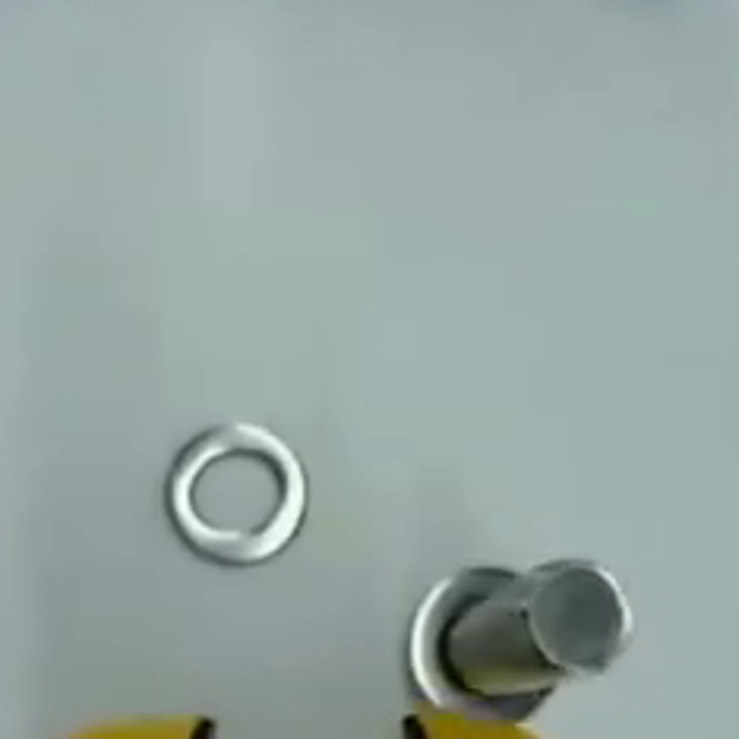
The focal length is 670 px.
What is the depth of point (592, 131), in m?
0.224
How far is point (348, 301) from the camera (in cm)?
19.1
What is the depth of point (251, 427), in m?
0.174
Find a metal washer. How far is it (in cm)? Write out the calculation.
Location: (238, 440)
Edge pixels: (168, 494), (307, 494)
Apparent span = 307 − 168 = 139 px
Real span ≈ 3.5 cm
Distance from the camera = focal length × real span ÷ apparent span = 670 × 3.5 ÷ 139 = 16.9 cm
